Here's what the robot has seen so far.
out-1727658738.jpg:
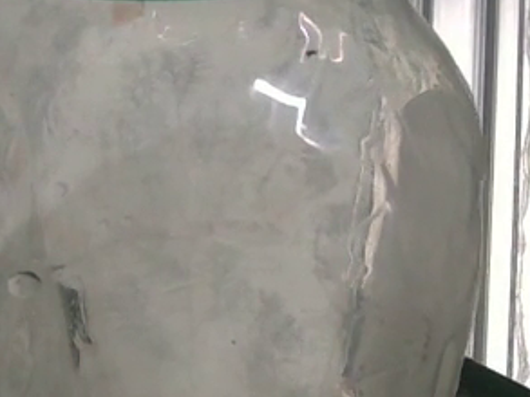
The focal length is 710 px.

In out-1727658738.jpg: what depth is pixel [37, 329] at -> 6.7 cm
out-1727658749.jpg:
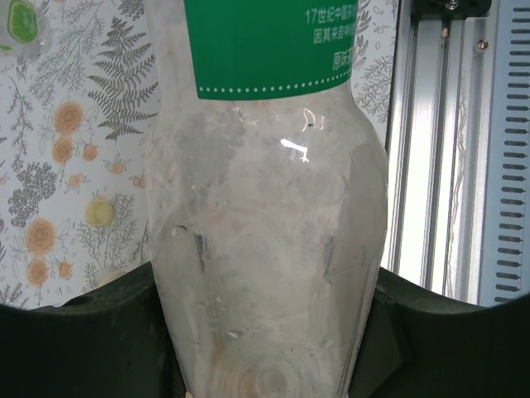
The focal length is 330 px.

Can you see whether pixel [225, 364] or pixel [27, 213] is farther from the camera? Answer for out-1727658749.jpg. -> pixel [27, 213]
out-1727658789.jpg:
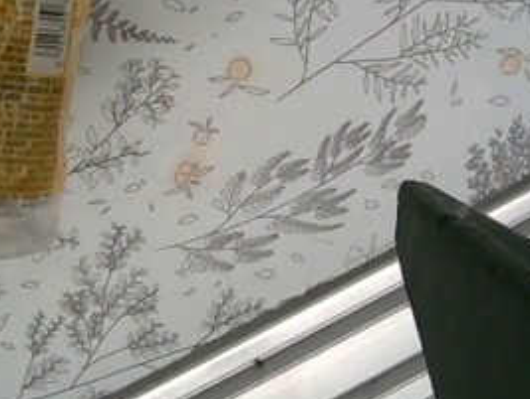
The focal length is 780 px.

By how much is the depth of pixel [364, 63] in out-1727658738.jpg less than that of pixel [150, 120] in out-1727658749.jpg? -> 31.0 cm
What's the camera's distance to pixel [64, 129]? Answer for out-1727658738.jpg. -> 6.2 cm
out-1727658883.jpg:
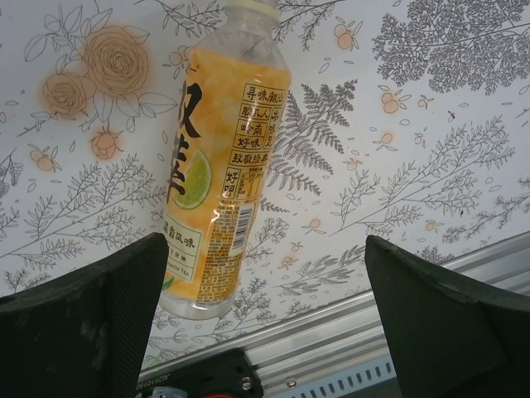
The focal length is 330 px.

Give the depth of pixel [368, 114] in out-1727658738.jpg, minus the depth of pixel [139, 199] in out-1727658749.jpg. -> -30.1 cm
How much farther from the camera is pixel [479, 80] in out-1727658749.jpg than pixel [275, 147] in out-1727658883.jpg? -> 6.4 cm
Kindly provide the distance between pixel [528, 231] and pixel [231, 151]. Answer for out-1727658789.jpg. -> 12.6 cm
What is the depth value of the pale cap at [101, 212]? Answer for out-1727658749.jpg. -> 37.1 cm
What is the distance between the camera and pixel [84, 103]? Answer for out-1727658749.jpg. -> 39.3 cm
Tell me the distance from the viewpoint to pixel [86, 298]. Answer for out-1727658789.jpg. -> 28.4 cm
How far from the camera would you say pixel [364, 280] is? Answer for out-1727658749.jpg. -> 7.2 cm
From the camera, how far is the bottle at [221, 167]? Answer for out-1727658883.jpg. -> 18.3 cm
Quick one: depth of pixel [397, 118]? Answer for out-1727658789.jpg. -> 30.1 cm
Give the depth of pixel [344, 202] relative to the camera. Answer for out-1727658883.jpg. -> 27.0 cm
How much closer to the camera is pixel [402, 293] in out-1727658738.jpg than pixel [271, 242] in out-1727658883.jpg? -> 21.1 cm
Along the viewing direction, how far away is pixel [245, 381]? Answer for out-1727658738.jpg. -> 6.5 cm
